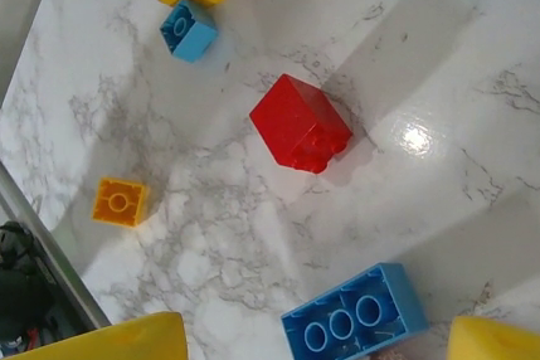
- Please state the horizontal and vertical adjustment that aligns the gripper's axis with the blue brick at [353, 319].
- 15 mm right, 87 mm down
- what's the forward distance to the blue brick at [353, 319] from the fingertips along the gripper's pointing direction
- 97 mm
